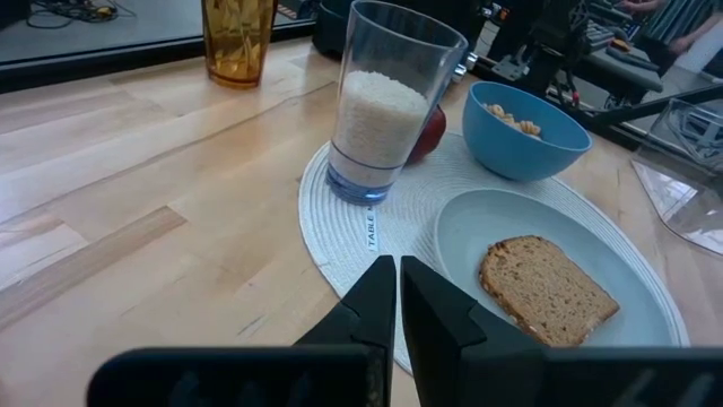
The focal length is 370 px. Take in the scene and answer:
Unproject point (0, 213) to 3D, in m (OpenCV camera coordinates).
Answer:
(-0.222, 0.004, 0.222)

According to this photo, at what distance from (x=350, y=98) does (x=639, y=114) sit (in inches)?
24.57

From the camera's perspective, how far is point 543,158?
1.262ft

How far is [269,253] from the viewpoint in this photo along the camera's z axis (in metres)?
0.257

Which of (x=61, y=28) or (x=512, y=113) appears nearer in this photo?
(x=512, y=113)

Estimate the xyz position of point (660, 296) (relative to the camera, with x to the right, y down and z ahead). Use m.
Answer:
(0.284, 0.086, 0.348)

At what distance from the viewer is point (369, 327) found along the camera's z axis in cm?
6.3

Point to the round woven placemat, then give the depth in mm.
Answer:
(338,215), 305 mm

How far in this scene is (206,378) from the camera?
0.035 m

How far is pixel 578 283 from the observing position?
30.0 centimetres

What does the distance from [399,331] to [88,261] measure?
0.191m

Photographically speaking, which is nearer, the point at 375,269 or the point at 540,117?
the point at 375,269

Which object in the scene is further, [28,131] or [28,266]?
[28,131]

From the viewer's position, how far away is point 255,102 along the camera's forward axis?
406mm

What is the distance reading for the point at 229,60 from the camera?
0.394 meters

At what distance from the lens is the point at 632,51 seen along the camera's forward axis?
111.5cm

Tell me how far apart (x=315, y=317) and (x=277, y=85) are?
32.2cm

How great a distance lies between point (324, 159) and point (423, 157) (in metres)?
0.120
